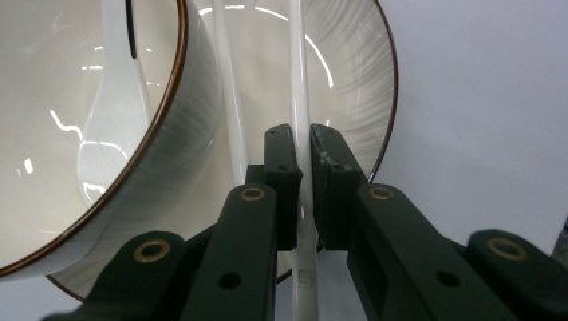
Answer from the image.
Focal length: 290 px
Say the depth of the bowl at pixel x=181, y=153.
8.1 cm

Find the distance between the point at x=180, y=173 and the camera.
8.6 cm

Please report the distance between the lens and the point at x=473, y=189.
11.4 cm

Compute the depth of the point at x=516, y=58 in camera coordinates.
12.4 cm

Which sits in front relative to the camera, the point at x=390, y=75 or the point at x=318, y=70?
the point at x=390, y=75

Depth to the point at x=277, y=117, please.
13.5 cm

